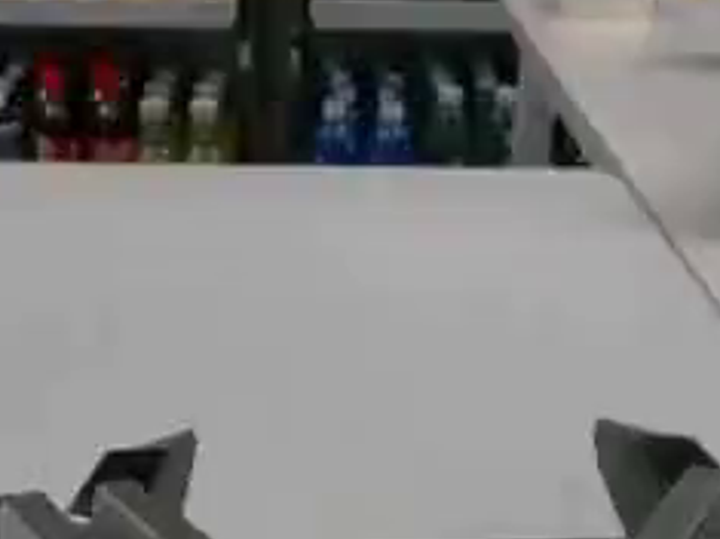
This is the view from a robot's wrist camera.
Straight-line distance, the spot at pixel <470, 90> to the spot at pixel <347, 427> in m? Roughly 1.1 m
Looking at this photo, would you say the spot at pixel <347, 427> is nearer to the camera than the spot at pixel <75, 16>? Yep
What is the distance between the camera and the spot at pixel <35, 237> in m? Roughly 0.6 m
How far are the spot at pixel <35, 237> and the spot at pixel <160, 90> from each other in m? Roughly 0.9 m
